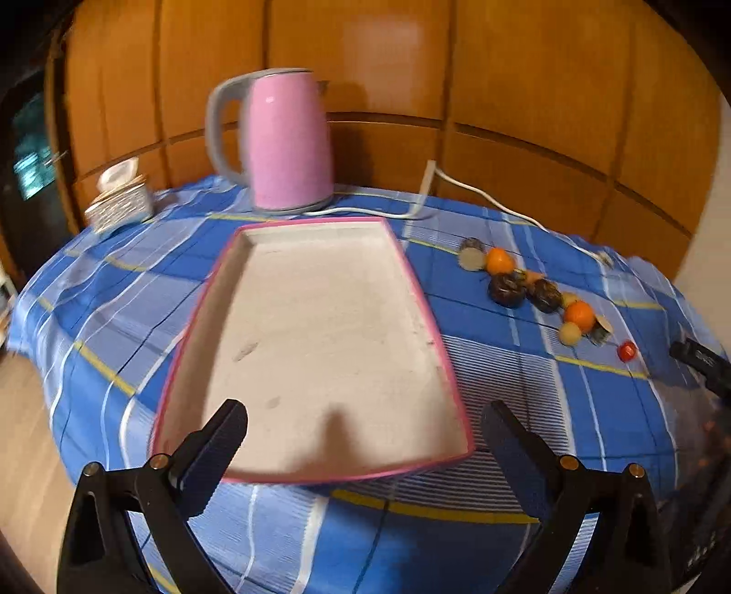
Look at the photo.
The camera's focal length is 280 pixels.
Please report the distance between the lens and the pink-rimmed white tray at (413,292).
237 mm
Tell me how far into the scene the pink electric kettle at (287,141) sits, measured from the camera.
340 mm
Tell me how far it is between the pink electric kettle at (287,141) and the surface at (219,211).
196 mm
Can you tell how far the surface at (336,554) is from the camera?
120 mm
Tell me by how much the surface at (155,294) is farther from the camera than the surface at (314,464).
121 mm
